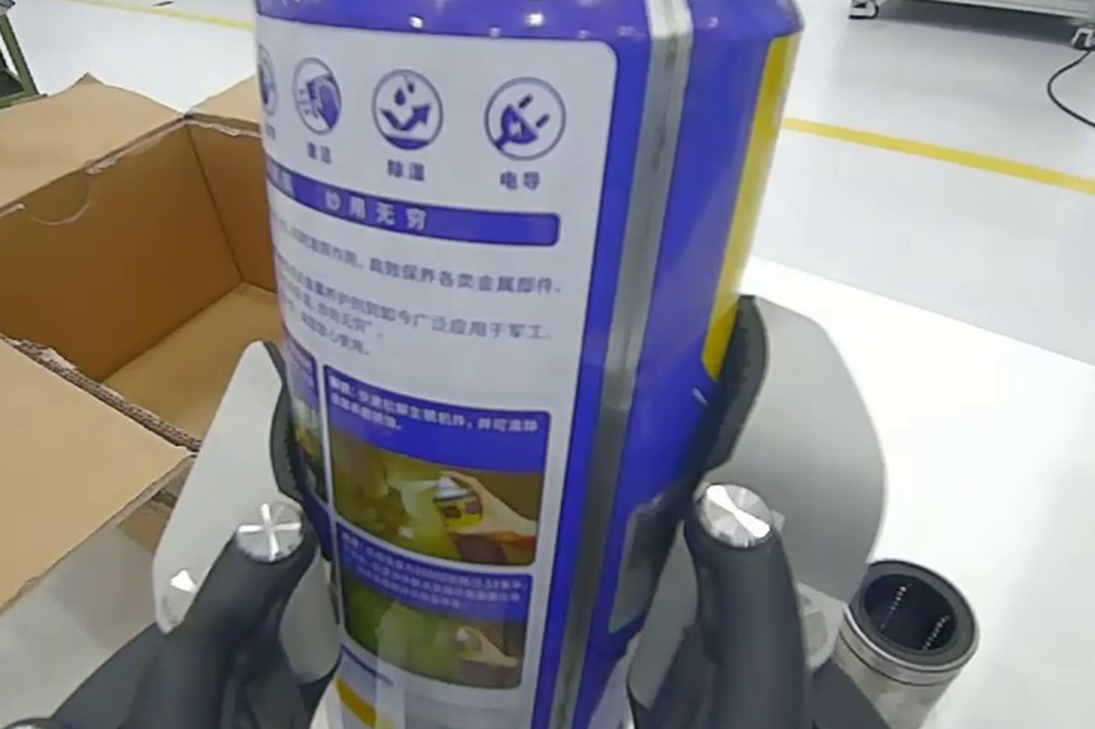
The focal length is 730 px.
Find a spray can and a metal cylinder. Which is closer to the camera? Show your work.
Spray can: at (530, 27), depth ≈ 6.5 cm
Metal cylinder: at (899, 631), depth ≈ 30.5 cm
Compare the depths: 6.5 < 30.5
Answer: spray can
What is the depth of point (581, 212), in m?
0.073
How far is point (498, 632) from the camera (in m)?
0.100
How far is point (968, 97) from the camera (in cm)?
232.9
